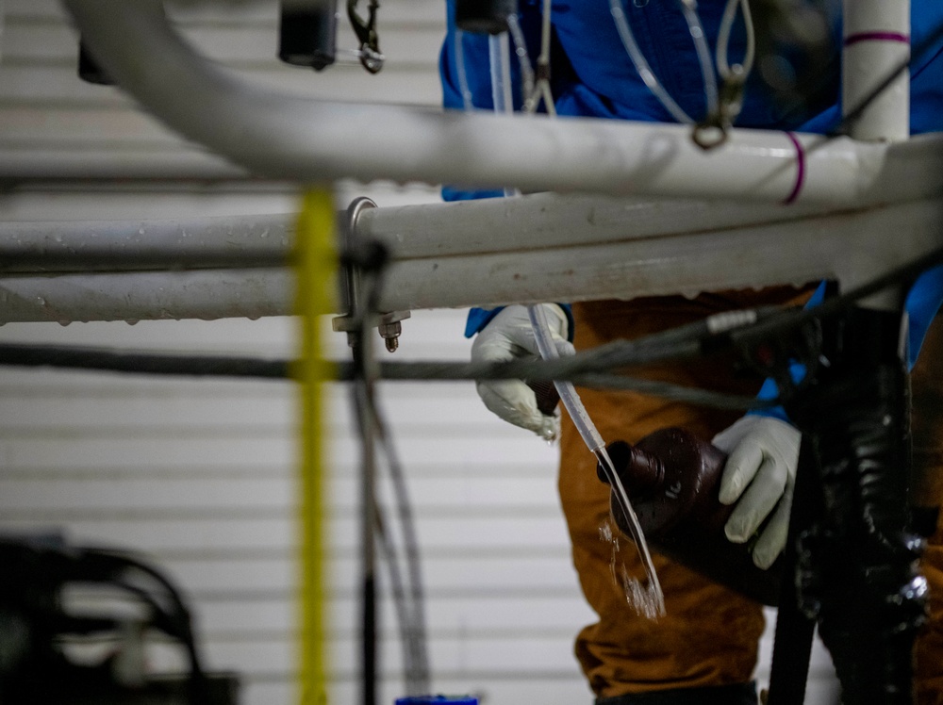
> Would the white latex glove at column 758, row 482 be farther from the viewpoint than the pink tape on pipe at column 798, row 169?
yes
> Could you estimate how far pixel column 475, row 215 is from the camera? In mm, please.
roughly 1105 mm
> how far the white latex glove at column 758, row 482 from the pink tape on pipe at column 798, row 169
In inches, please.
roughly 12.0 in
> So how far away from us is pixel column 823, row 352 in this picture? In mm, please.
roughly 1035 mm
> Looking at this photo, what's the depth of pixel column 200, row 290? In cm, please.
roughly 120.1 cm
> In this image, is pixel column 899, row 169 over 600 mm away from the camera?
yes
